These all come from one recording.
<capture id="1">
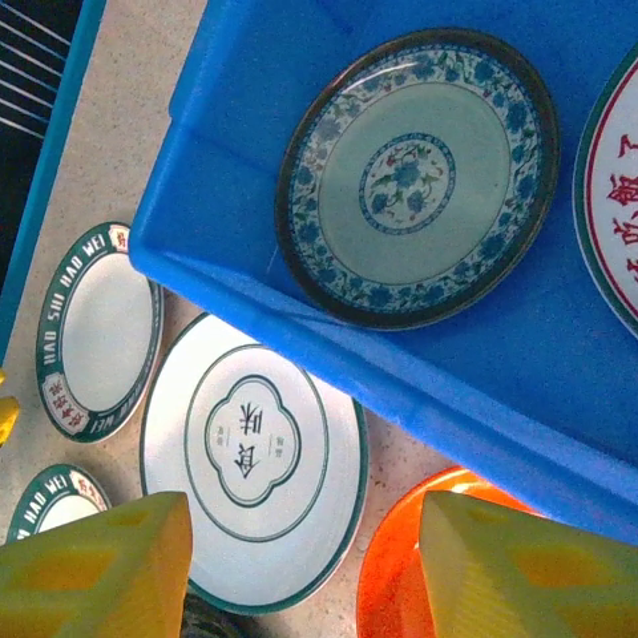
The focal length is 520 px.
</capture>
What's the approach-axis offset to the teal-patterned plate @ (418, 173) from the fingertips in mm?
205 mm
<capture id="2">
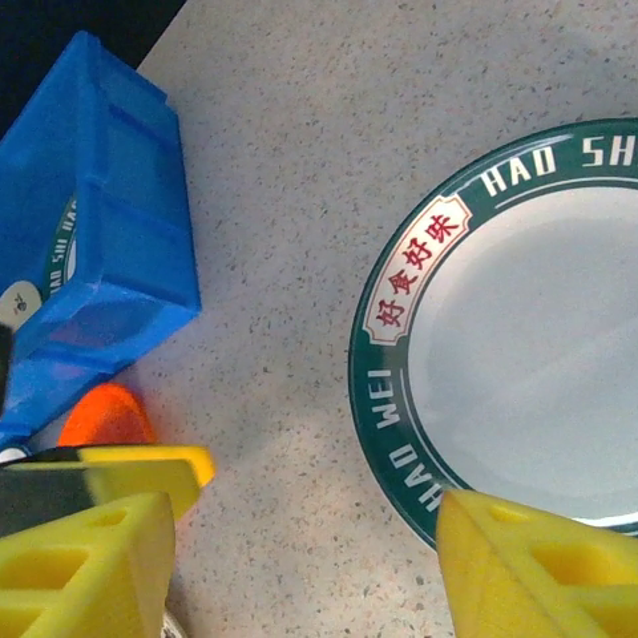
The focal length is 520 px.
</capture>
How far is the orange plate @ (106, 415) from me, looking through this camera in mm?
410 mm
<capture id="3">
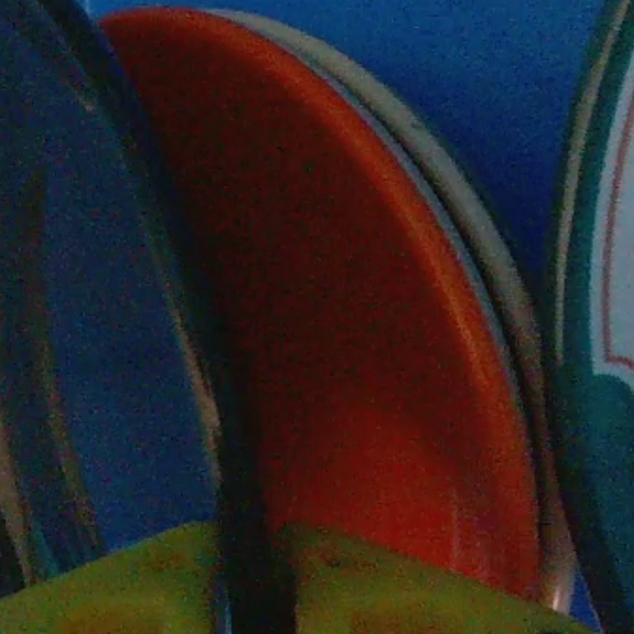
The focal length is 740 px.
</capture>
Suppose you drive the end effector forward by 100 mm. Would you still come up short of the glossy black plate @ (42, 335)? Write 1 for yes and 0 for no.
0
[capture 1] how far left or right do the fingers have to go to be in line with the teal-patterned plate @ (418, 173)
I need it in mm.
right 60 mm
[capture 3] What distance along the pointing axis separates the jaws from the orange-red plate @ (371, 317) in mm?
18 mm
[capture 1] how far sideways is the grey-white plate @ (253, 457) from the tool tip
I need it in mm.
left 29 mm
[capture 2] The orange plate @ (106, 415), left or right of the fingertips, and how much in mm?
left 153 mm
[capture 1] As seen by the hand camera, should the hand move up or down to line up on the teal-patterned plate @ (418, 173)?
up
